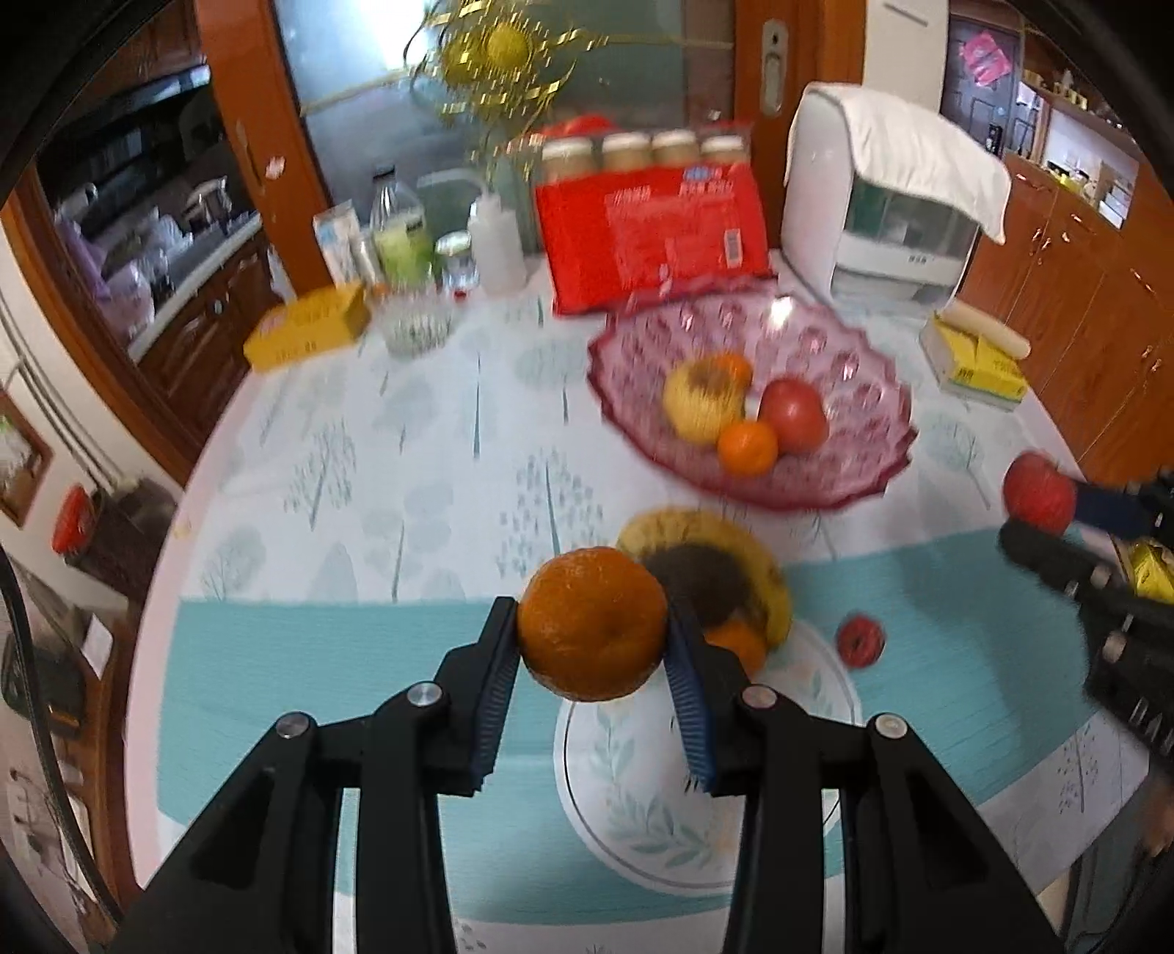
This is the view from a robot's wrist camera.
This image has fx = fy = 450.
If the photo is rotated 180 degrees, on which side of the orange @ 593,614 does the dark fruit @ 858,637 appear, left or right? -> left
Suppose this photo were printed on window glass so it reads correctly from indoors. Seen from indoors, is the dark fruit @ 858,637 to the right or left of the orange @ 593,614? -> right
